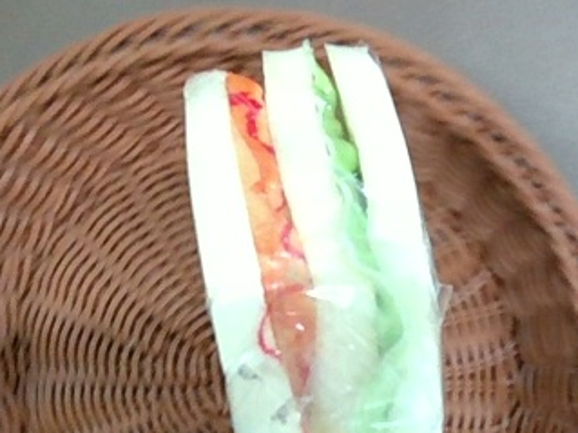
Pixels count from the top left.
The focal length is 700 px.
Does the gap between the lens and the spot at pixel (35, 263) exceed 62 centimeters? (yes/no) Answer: no
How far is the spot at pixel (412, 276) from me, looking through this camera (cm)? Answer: approximately 13.7 centimeters
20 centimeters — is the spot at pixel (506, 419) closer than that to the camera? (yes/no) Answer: no
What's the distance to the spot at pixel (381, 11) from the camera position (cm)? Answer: approximately 30.6 centimeters
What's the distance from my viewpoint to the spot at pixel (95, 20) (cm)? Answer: approximately 33.2 centimeters
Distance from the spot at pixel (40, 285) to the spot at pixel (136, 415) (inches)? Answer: approximately 2.8 inches
